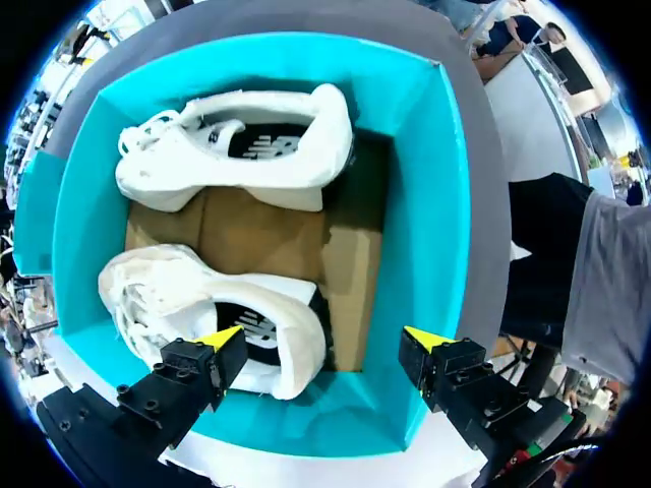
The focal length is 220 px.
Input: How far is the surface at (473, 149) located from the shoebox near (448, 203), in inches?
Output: I get 9.9 in.
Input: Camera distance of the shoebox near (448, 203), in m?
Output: 0.114 m, roughly.
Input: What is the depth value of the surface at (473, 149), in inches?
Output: Roughly 10.0 in.
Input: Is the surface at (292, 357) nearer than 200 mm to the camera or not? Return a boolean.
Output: true
